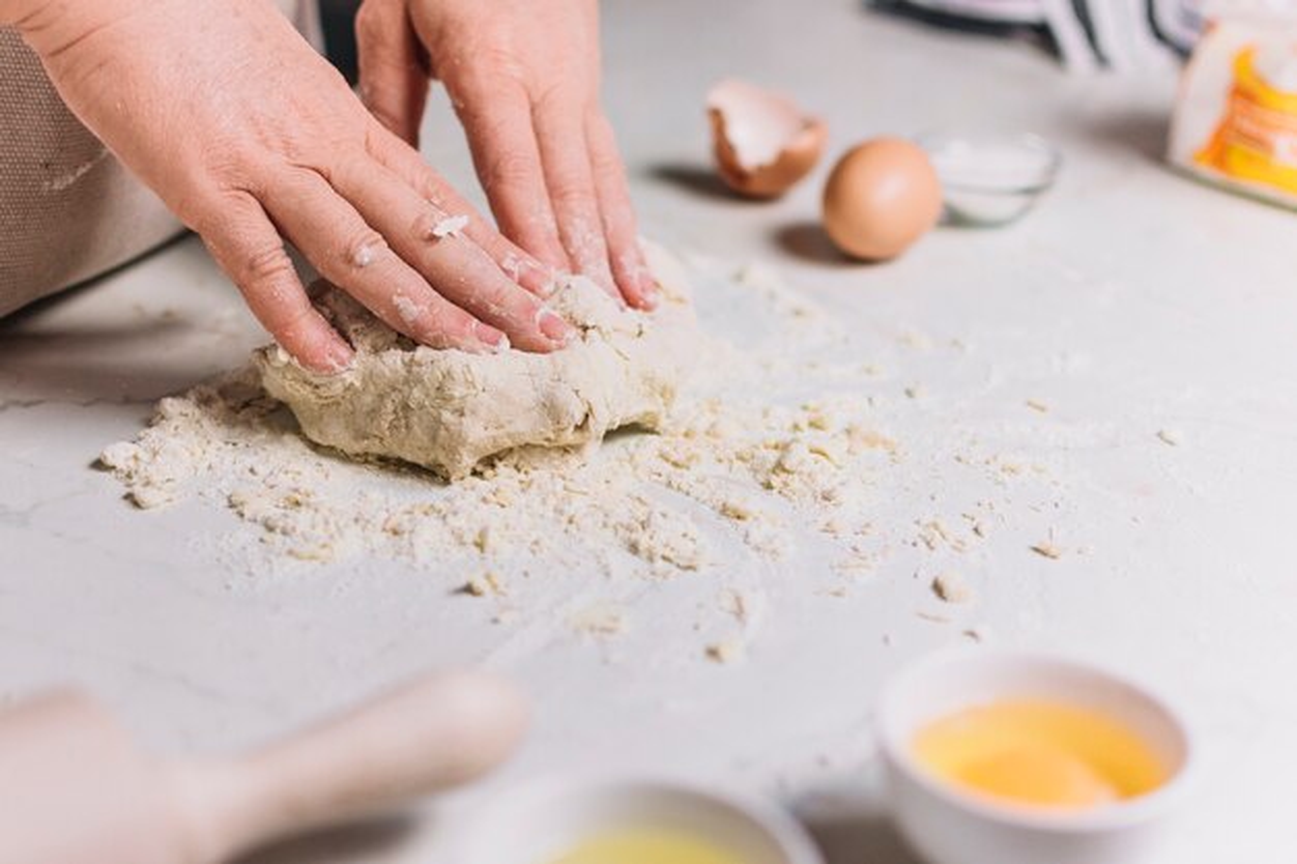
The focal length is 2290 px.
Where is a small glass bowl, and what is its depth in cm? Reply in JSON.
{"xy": [991, 175], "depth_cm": 99.8}
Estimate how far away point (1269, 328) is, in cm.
86.5
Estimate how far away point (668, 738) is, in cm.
63.0
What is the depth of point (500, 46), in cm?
82.5
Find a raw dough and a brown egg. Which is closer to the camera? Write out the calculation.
Raw dough: at (494, 388), depth ≈ 72.4 cm
Brown egg: at (881, 199), depth ≈ 89.2 cm
Depths: 72.4 < 89.2
Closer to the camera: raw dough
